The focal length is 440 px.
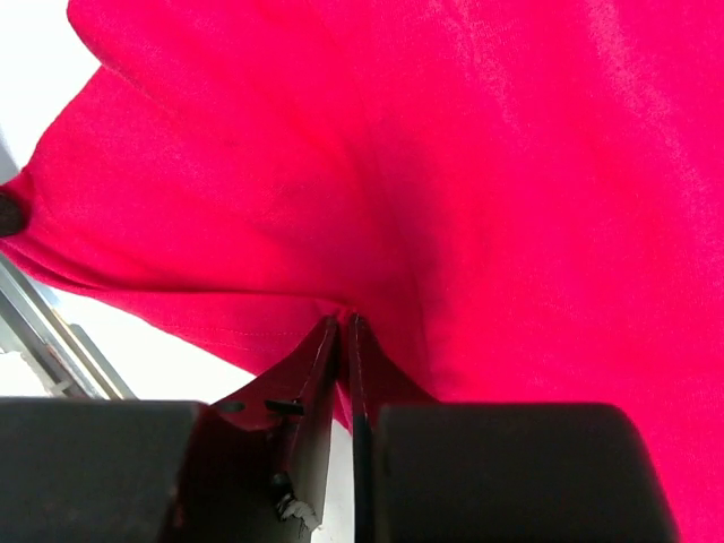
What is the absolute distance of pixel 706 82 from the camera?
4.28 inches

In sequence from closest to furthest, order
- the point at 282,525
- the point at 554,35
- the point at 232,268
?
the point at 282,525 → the point at 554,35 → the point at 232,268

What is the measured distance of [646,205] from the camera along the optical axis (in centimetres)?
12.1

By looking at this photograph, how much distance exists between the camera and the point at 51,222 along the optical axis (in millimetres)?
167

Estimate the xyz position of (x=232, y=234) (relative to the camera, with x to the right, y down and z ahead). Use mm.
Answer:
(-45, -15, 153)

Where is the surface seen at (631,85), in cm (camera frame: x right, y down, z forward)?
(6.9, -5.0, 11.3)

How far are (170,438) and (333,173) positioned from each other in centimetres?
11.0

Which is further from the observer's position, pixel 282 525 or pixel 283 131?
pixel 283 131

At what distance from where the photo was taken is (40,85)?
0.516 feet

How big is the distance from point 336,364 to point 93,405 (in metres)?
0.097

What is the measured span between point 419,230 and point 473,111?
1.47 inches

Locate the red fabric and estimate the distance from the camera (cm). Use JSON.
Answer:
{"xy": [475, 158], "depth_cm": 12.7}

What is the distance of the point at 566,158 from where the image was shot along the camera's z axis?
123 mm

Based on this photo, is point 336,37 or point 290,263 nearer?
point 336,37

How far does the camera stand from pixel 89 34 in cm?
13.6

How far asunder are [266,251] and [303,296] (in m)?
0.020

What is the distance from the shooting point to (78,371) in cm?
20.0

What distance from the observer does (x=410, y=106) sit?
0.126m
